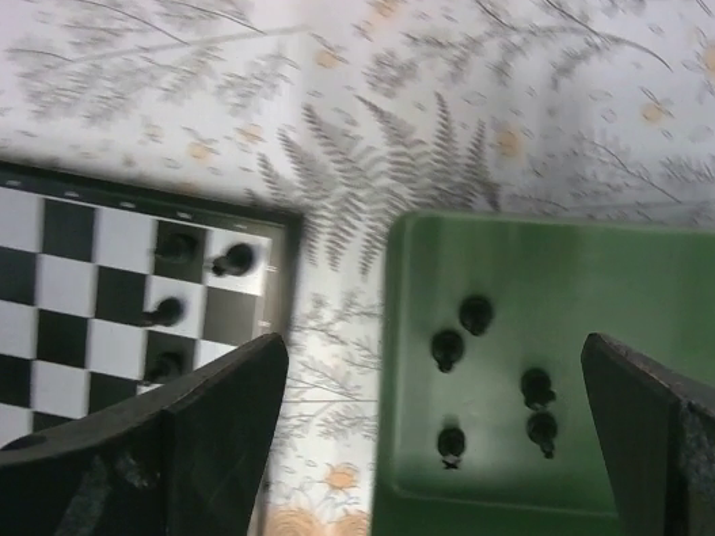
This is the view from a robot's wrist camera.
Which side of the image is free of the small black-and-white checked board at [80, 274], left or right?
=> right
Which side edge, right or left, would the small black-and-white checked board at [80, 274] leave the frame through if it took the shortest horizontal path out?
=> left
